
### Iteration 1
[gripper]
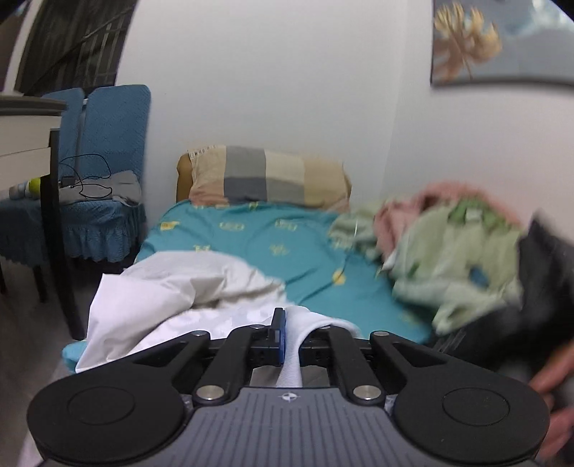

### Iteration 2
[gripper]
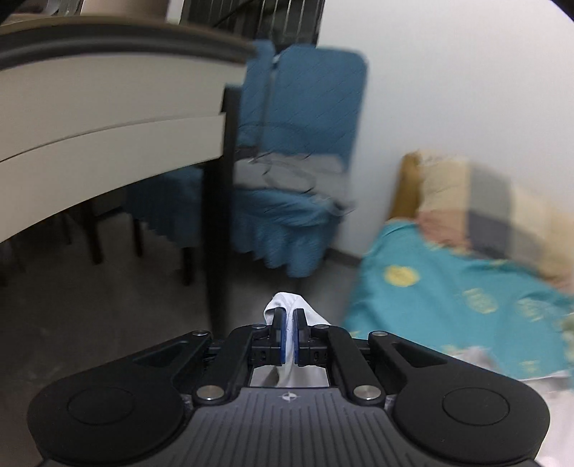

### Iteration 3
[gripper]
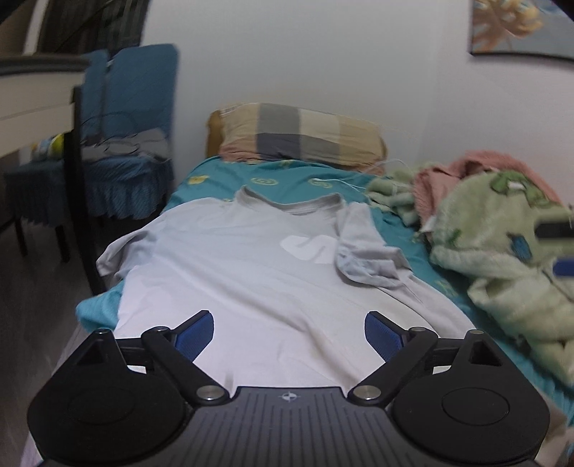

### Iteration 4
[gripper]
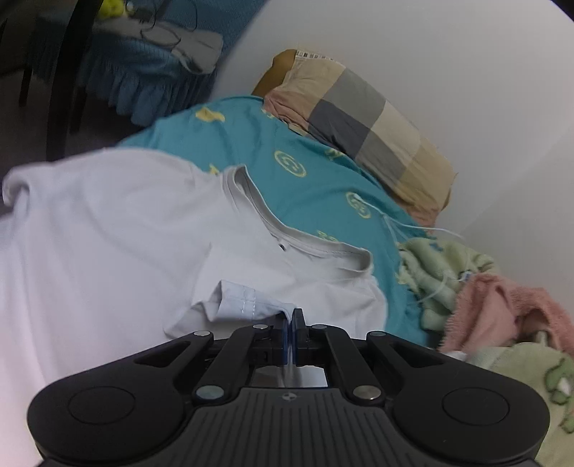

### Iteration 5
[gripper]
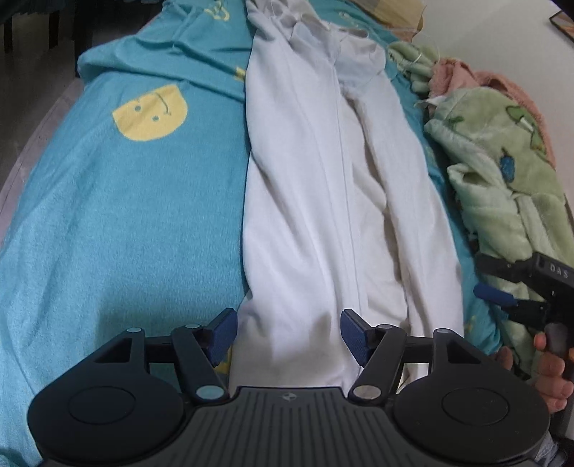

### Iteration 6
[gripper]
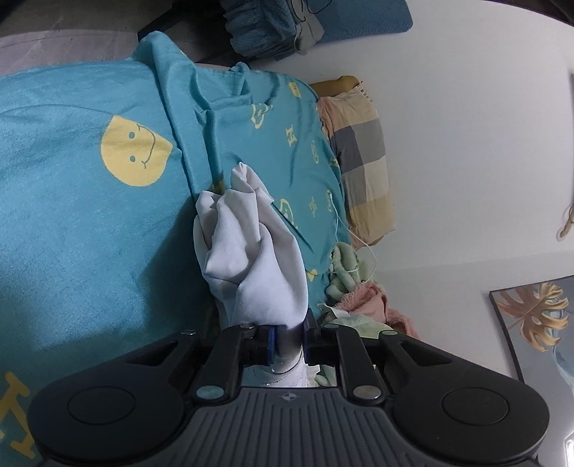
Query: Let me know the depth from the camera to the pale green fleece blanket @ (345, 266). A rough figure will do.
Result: 89 centimetres
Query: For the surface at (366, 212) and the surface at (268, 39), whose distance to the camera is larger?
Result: the surface at (366, 212)
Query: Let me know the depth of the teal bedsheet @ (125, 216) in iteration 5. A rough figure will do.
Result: 15 centimetres
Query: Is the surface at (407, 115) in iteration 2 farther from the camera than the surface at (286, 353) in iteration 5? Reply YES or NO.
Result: YES
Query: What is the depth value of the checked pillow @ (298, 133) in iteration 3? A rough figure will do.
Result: 97 centimetres
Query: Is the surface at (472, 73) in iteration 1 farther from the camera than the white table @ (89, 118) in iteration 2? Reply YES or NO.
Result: YES
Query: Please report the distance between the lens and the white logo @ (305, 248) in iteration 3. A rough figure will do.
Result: 41 centimetres
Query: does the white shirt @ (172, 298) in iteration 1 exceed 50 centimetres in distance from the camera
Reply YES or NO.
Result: NO
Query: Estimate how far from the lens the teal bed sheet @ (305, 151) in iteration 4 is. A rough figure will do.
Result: 52 centimetres
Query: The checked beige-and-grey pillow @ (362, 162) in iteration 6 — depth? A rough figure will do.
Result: 101 centimetres
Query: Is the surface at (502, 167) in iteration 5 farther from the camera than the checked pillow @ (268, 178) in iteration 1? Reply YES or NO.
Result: NO
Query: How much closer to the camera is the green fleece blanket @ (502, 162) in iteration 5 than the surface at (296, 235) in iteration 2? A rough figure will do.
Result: 38 centimetres
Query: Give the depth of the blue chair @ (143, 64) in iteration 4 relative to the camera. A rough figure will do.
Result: 48 centimetres
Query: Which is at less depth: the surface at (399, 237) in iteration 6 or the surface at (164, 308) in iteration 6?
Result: the surface at (164, 308) in iteration 6
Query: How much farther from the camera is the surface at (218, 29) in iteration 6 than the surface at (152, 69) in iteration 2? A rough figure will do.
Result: 70 centimetres
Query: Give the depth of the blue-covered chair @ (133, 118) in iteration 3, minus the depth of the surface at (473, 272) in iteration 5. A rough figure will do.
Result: 57 centimetres
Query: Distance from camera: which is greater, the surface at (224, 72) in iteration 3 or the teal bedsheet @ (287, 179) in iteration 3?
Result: the surface at (224, 72) in iteration 3
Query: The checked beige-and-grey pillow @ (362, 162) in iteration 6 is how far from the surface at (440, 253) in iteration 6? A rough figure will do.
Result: 81 centimetres
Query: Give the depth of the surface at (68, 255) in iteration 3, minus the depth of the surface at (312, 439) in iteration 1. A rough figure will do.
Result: 81 centimetres
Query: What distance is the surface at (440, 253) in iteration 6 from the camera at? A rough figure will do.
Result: 140 centimetres
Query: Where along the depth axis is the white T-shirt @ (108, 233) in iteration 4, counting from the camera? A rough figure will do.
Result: 17 centimetres
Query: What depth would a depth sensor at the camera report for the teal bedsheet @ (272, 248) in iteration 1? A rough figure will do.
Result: 68 centimetres
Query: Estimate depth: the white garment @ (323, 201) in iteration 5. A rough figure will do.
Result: 21 centimetres
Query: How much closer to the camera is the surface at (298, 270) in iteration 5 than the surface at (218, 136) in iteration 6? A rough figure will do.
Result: 8 centimetres
